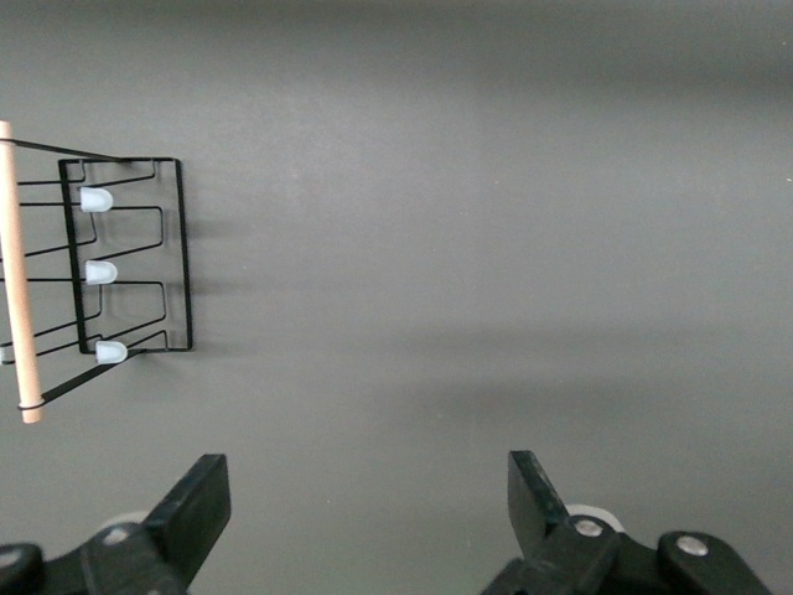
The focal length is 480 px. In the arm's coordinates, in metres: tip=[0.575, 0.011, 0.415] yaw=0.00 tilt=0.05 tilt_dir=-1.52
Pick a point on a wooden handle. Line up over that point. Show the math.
Wooden handle: pixel (15, 272)
Where the gripper would land: (391, 306)
Error right in the image ≈ -0.309 m
Error up in the image ≈ 0.060 m
Image right, in the arm's axes = (cos(yaw), sin(yaw)) = (cos(0.00), sin(0.00)) = (1.000, 0.000)
Image up, in the arm's axes = (-sin(yaw), cos(yaw)) = (0.000, 1.000)
Move = error right × image right + error up × image up = -0.309 × (1.000, 0.000) + 0.060 × (0.000, 1.000) = (-0.309, 0.060) m
Target = tip + move = (0.575, 0.011) + (-0.309, 0.060) = (0.266, 0.071) m
Distance to move = √((-0.309)² + 0.060²) = 0.315 m
Already lined up (within 0.02 m)? 0.315 ≥ 0.02, so no
